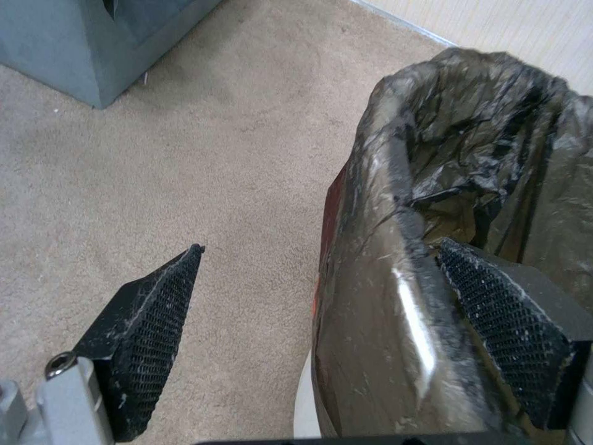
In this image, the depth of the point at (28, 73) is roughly 468 mm.
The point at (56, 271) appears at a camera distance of 346 mm.
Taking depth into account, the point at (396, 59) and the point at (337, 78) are 258 mm apart.
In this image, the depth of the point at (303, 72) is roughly 703 mm.
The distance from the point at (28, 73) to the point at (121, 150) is 179 mm.
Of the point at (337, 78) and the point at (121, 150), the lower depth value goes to the point at (121, 150).
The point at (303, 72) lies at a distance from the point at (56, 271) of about 554 mm.
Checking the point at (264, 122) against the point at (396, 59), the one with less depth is the point at (264, 122).
